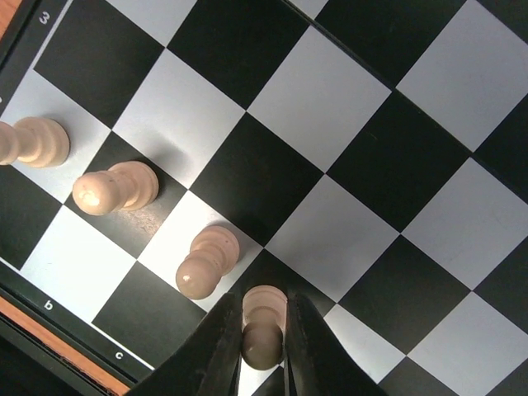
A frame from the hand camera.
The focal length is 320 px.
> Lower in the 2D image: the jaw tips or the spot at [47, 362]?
the spot at [47, 362]
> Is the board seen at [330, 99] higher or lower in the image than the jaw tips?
higher
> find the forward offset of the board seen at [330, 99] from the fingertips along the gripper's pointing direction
3.1 centimetres
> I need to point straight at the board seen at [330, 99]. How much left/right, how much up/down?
right: 1.9 centimetres and up: 5.6 centimetres
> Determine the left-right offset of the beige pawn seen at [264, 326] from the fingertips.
left: 0.1 centimetres
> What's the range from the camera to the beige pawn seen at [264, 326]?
8.6 centimetres
